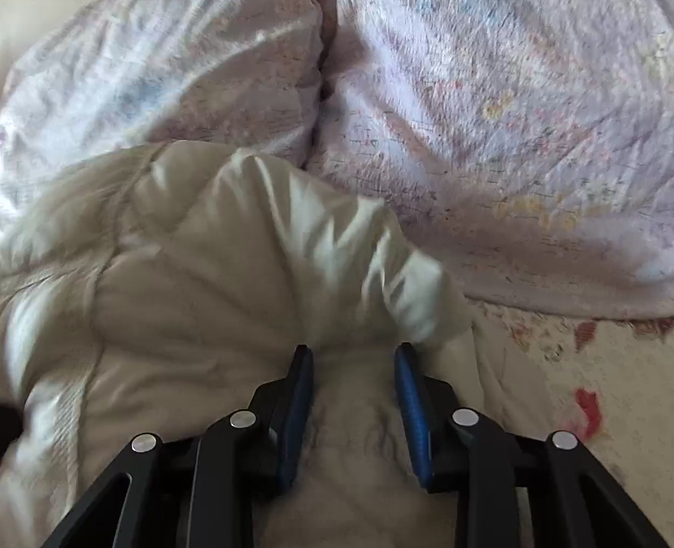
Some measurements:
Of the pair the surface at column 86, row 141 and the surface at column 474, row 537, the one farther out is the surface at column 86, row 141.
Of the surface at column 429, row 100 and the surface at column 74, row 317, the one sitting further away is the surface at column 429, row 100.
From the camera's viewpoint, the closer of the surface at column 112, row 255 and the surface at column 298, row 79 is the surface at column 112, row 255.
